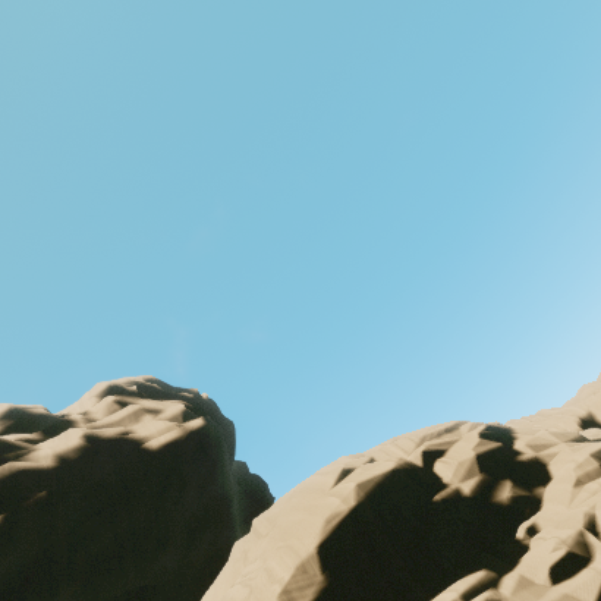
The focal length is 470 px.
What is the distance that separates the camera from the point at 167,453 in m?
30.1

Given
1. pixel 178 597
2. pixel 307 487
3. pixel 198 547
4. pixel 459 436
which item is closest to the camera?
pixel 307 487

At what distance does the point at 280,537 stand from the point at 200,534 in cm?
1722

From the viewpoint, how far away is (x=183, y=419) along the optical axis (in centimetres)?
3459

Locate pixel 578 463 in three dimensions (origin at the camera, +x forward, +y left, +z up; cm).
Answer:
(1415, -942, -559)

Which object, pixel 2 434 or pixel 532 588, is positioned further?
pixel 2 434

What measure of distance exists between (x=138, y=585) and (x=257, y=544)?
12418mm

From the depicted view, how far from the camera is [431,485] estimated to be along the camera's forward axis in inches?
587

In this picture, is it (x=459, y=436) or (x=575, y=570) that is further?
(x=459, y=436)

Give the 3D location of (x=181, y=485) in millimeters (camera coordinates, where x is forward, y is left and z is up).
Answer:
(29246, 7286, -11819)

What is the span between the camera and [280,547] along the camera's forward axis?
12686 mm

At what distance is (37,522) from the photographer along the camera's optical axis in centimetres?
2326

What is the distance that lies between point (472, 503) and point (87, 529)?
19.8 meters

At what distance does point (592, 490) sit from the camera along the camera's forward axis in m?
13.3

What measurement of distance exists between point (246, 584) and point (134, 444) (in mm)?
20685

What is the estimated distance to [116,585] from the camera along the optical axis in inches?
922

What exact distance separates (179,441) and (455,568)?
22.6 metres

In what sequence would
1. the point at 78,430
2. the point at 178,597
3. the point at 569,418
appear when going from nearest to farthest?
the point at 178,597 → the point at 78,430 → the point at 569,418

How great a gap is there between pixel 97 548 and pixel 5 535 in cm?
406

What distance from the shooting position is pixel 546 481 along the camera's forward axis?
48.4 feet

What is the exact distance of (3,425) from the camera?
32826 millimetres

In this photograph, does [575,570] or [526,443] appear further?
[526,443]

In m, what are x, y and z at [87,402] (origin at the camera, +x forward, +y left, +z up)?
(38.11, 16.11, -8.32)
